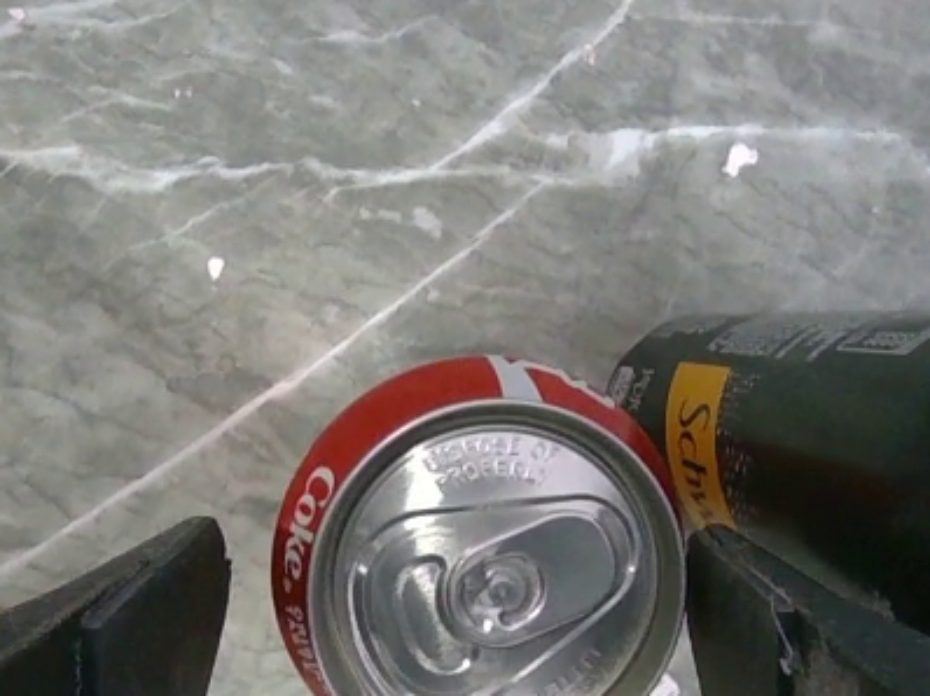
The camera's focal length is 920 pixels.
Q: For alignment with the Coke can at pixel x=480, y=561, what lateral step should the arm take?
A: Right 0.002 m
